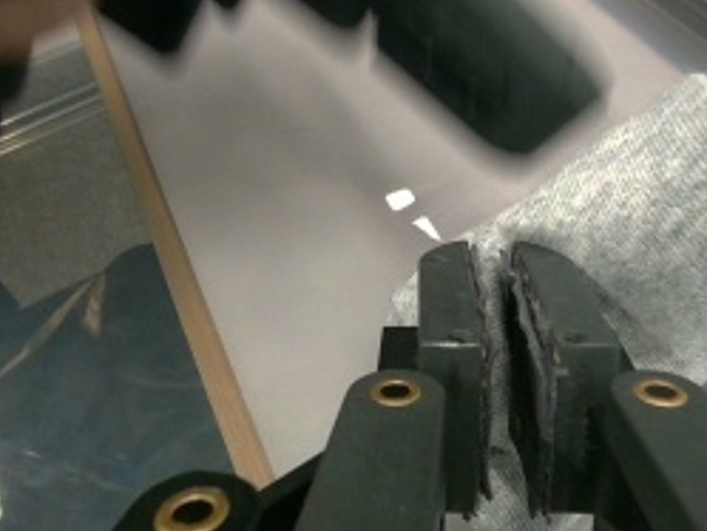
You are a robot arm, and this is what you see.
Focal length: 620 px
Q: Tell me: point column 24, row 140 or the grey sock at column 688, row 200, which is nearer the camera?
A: the grey sock at column 688, row 200
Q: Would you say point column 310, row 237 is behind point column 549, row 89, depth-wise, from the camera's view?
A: yes
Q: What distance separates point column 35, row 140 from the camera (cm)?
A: 20.3 cm
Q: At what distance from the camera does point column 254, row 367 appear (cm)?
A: 14.5 cm
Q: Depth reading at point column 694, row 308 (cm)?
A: 7.9 cm
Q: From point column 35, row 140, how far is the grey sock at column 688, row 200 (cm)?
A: 19.2 cm
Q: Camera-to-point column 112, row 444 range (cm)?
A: 14.3 cm
